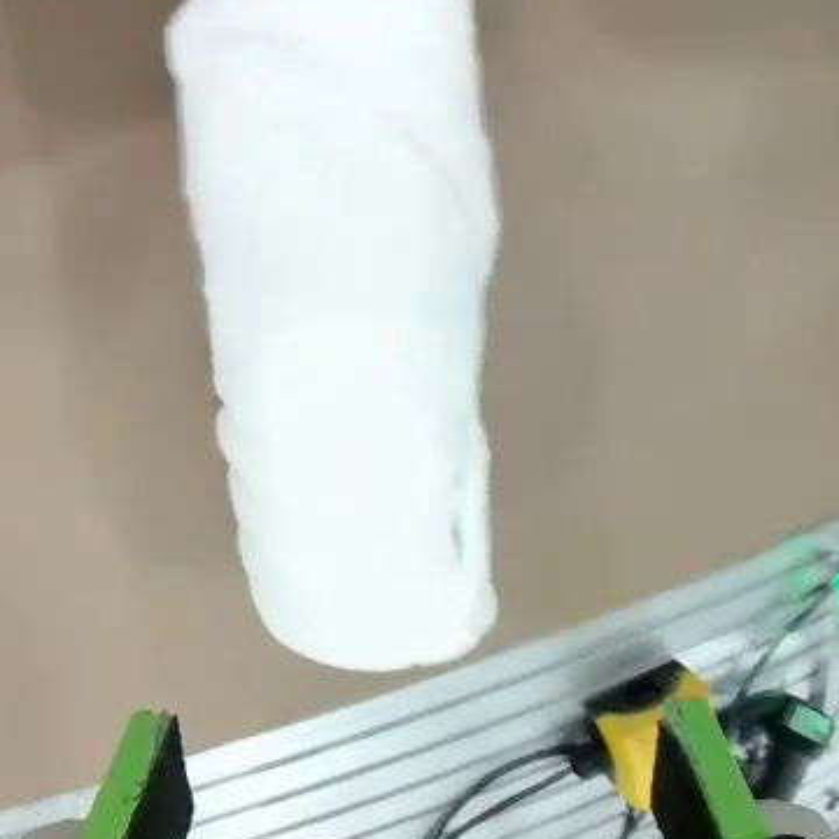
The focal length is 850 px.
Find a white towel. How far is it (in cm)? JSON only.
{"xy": [343, 304], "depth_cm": 20.6}
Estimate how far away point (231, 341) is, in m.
0.221
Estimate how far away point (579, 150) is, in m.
0.281
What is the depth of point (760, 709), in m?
0.643
